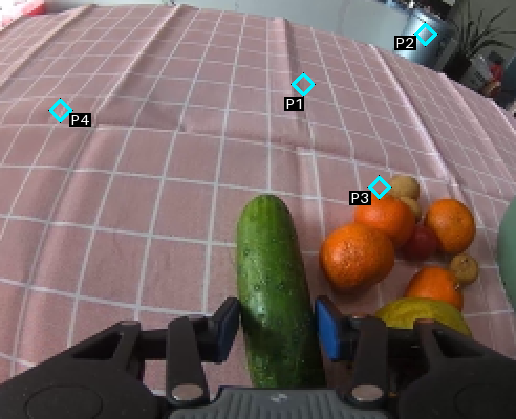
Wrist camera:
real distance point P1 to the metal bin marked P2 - 55.6 inches.
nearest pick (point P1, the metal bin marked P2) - Point P1.
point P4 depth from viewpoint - 9.3 inches.
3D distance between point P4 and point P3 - 11.9 inches.
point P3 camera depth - 10.0 inches.
